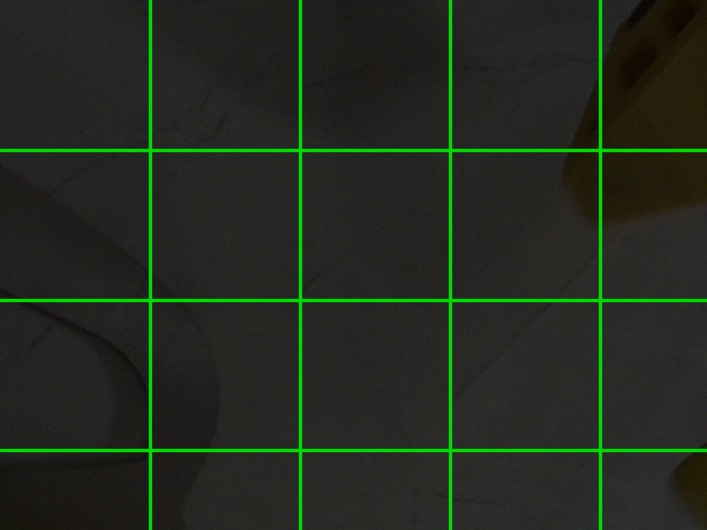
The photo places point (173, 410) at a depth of 17.3 cm.
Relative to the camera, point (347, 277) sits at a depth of 19.1 cm.
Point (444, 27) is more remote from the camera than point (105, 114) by 3.3 cm.
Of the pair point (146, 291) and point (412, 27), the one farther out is point (412, 27).
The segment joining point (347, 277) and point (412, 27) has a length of 5.7 cm.
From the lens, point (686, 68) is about 17.6 cm away.
